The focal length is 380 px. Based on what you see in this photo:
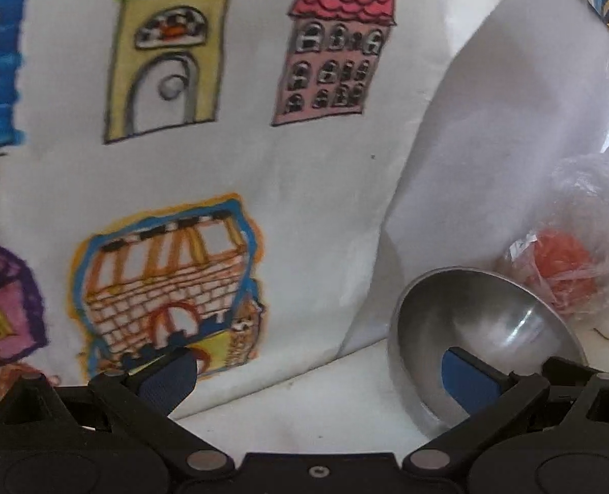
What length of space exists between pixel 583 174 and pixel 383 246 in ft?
0.554

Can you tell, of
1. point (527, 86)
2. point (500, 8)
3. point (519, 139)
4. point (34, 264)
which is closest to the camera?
point (34, 264)

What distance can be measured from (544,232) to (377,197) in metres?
0.170

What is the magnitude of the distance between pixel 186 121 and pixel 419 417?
0.492ft

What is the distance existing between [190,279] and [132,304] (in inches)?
0.91

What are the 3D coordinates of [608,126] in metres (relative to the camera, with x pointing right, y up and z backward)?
(0.263, 0.109, -0.241)

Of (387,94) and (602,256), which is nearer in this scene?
(387,94)

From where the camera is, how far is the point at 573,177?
220mm

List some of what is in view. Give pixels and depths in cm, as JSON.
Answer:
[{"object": "steel bowl", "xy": [483, 331], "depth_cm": 20.8}, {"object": "white counter", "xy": [315, 407], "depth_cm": 19.0}]

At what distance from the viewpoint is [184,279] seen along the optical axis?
0.130 meters

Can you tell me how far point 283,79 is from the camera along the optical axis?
105 millimetres

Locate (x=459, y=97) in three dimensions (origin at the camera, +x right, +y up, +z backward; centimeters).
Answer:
(6.9, 6.8, -15.2)

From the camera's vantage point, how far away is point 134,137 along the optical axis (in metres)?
0.092

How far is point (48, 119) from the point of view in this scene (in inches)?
2.96

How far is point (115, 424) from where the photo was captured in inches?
2.76

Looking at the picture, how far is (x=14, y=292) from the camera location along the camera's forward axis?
0.092m

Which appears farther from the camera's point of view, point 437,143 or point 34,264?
point 437,143

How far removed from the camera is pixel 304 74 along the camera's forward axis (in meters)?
0.108
